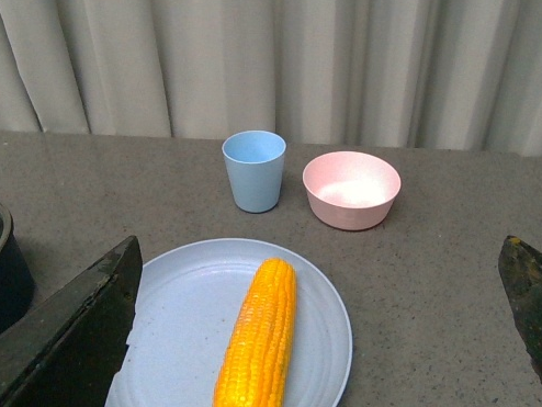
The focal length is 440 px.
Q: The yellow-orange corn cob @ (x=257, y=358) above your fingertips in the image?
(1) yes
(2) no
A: (2)
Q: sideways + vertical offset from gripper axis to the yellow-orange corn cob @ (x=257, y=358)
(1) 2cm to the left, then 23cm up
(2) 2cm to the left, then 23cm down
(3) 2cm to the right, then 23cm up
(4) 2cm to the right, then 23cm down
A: (2)
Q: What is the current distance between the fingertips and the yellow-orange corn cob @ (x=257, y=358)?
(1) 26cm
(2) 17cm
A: (1)
